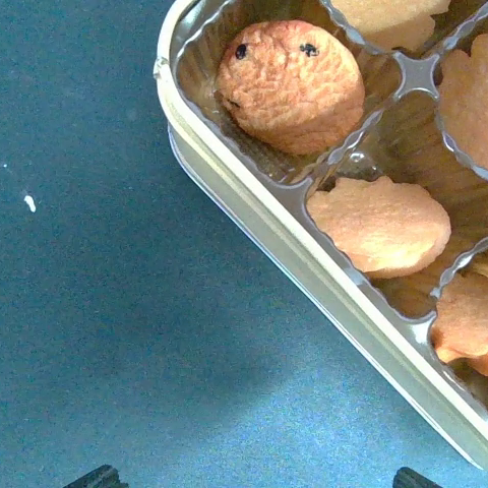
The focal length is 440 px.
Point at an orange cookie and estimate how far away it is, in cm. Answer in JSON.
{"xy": [290, 83], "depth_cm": 11.7}
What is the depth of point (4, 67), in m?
0.140
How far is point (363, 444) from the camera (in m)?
0.154
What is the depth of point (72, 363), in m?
0.142
